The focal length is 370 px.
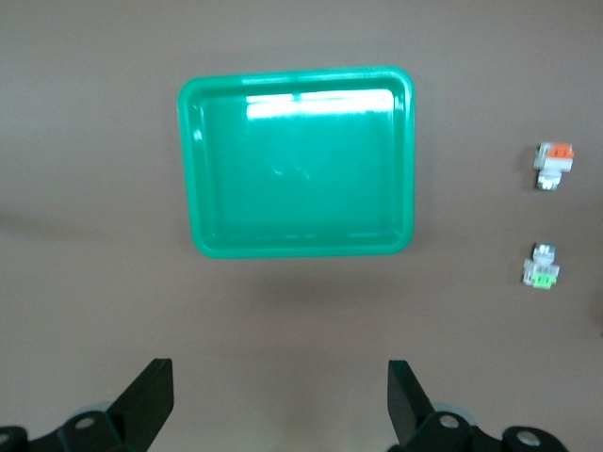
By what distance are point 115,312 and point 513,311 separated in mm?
665

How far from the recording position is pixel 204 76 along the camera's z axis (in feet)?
1.77

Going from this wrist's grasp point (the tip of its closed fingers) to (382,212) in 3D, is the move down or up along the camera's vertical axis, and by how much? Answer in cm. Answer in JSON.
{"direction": "up", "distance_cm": 8.9}

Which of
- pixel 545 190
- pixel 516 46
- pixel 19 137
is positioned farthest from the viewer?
pixel 19 137

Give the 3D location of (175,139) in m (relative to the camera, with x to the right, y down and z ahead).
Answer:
(-0.199, -0.139, 0.561)

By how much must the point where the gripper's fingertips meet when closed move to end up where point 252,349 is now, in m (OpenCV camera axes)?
(-0.078, 0.143, 0.460)

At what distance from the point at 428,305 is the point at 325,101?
1.172ft

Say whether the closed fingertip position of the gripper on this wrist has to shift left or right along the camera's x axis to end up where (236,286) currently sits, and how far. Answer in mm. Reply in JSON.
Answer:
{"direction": "left", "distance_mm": 103}

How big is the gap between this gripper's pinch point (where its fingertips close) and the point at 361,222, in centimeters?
42.0

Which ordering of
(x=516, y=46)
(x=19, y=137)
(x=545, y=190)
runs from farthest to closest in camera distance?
(x=19, y=137) → (x=545, y=190) → (x=516, y=46)

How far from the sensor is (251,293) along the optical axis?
604 mm

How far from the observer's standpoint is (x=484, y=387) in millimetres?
610

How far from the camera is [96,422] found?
0.340 feet

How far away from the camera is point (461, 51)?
1.666 feet

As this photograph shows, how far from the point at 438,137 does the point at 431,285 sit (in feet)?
0.75

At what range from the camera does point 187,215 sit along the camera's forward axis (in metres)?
0.58

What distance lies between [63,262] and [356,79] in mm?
561

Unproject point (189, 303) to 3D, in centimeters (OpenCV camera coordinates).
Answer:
(-19.3, 12.4, 61.5)

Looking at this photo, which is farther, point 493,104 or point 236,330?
point 236,330

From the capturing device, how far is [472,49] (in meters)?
0.51

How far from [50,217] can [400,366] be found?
2.147ft

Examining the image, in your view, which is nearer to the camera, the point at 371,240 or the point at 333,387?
the point at 371,240

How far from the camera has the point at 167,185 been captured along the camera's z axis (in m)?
0.58

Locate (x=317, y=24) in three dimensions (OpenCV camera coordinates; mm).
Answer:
(19, -291, 513)

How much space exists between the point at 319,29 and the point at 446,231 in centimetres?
35.0

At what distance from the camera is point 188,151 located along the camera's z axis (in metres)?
0.53

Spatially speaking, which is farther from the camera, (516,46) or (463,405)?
(463,405)
